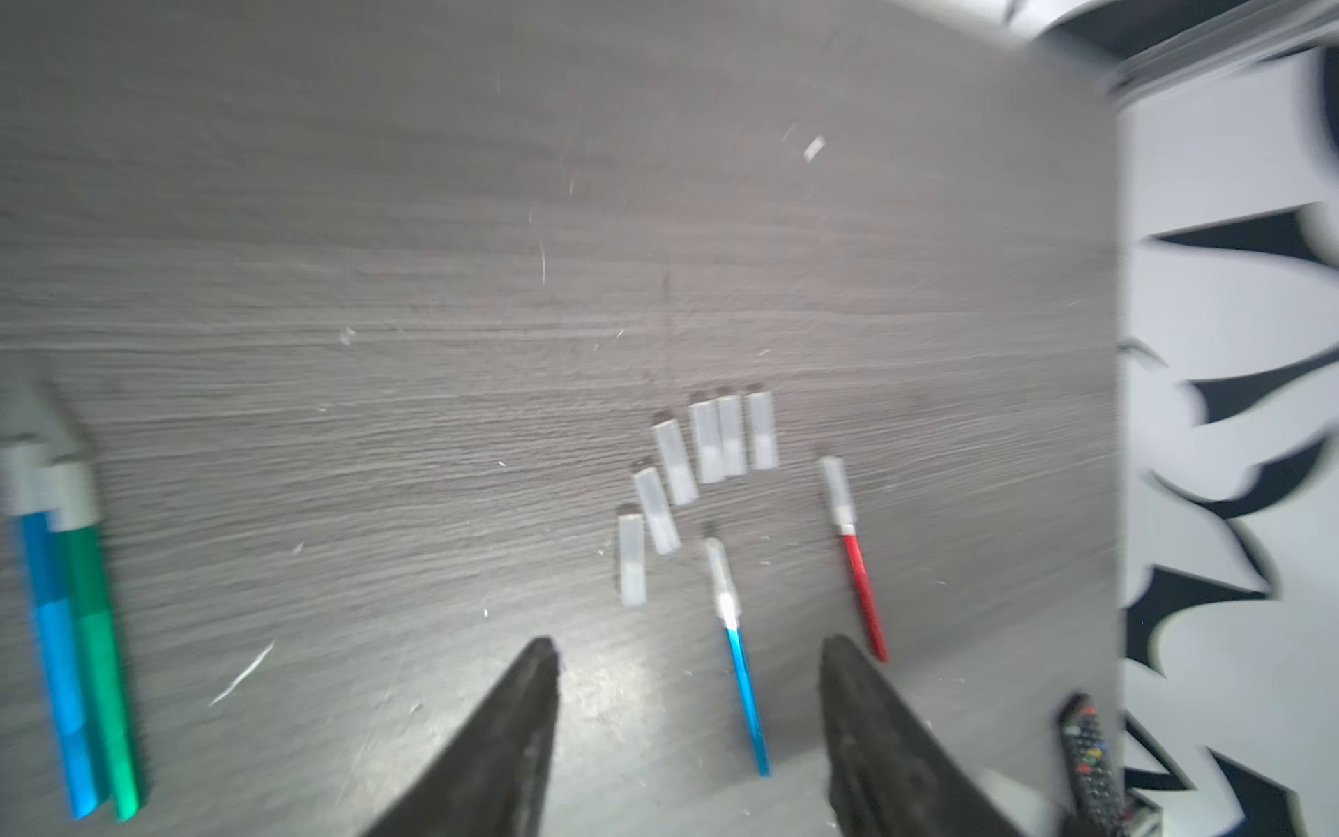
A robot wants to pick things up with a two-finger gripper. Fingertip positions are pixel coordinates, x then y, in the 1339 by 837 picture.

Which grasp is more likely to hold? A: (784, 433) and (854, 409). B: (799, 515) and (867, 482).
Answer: B

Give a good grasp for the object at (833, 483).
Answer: [[808, 536], [868, 493]]

